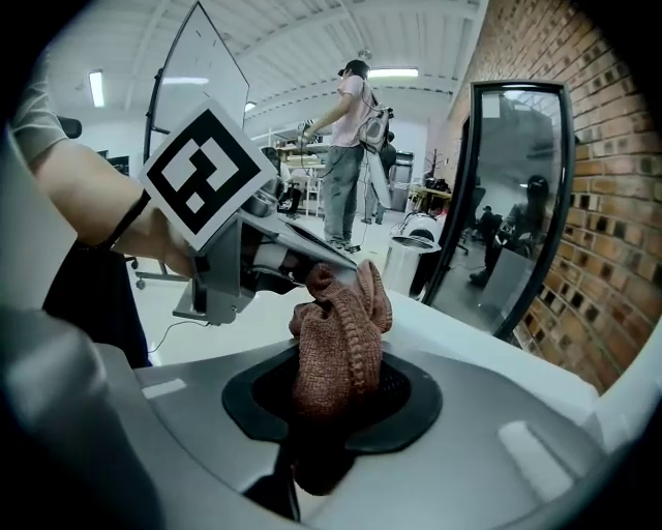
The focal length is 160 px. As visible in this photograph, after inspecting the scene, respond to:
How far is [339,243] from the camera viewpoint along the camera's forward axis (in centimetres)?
130.7

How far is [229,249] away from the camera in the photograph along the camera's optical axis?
3.28 inches

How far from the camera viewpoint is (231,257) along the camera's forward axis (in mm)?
86

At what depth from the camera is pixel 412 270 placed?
706mm

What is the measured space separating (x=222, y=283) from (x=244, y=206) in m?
0.054

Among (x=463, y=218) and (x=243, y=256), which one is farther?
(x=463, y=218)

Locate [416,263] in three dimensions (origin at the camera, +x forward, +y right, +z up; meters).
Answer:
(0.689, 0.392, -0.015)

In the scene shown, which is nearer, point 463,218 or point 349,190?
point 463,218

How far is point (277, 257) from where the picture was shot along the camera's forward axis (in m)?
0.110

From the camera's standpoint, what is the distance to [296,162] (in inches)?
114.38

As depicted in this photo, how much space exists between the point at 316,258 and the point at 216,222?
70 mm

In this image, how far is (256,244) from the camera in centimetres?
9.9

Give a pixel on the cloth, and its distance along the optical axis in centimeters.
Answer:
[340, 341], 6.8 centimeters

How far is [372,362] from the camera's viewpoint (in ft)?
0.204

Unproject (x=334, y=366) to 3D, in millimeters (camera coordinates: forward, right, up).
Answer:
(61, 0, -47)

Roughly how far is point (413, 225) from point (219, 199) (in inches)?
45.73

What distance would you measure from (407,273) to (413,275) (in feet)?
0.110
